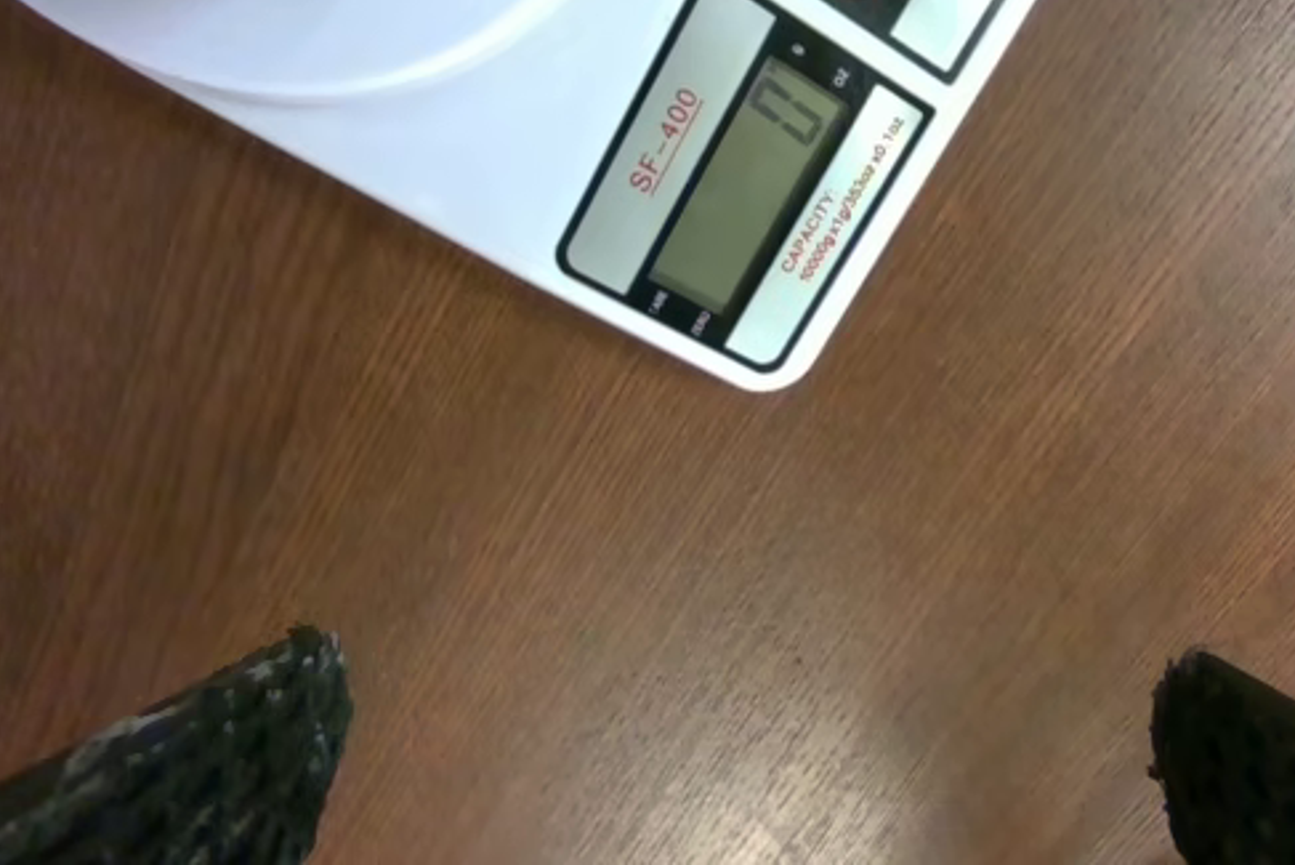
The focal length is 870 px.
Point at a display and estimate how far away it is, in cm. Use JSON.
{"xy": [785, 121], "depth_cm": 17.9}
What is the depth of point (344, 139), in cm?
16.9
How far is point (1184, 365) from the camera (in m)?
0.219
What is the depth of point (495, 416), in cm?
21.3
